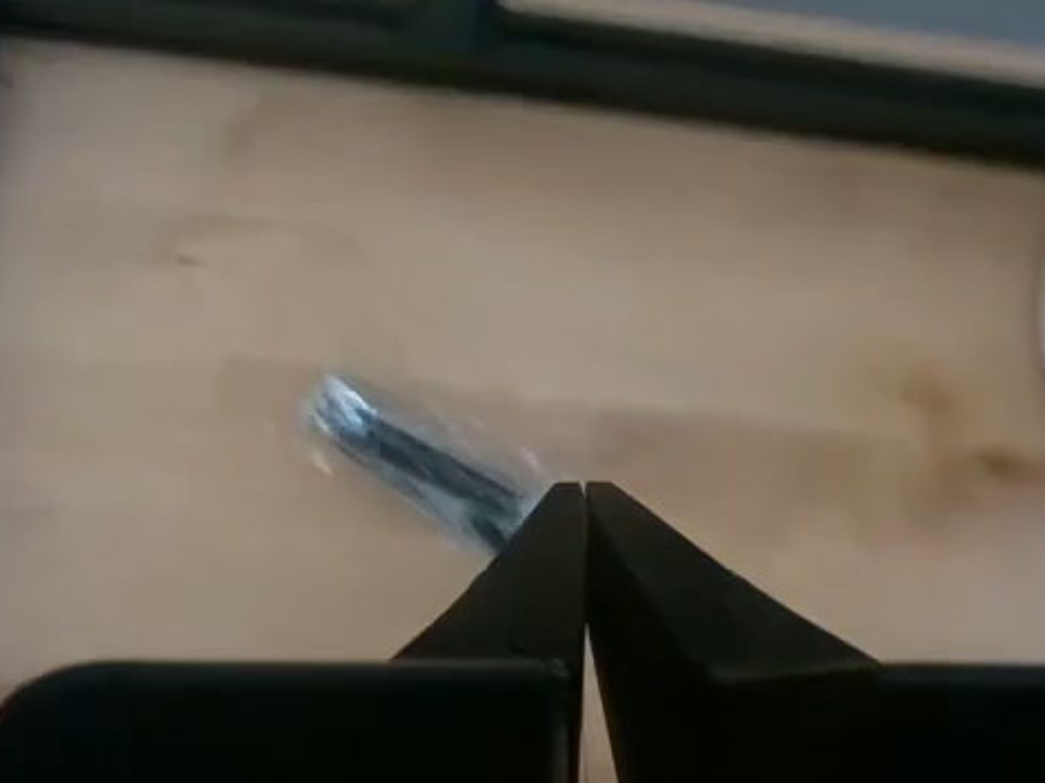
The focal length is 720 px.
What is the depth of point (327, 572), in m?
0.20
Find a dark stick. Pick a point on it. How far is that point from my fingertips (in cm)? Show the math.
Where the fingertips would meet: at (594, 515), depth: about 11.0 cm
Dark stick: at (407, 454), depth: about 20.8 cm
Forward = object depth - fingertip depth = 20.8 - 11.0 = 9.8 cm
Right of the fingertips: about -4.5 cm
Down from the fingertips: about 0.0 cm
Total distance = sqrt(forward^2 + right^2 + down^2) = sqrt(9.8^2 + (-4.5)^2 + 0.0^2) = 10.8 cm
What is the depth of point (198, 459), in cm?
20.6
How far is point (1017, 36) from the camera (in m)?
0.25
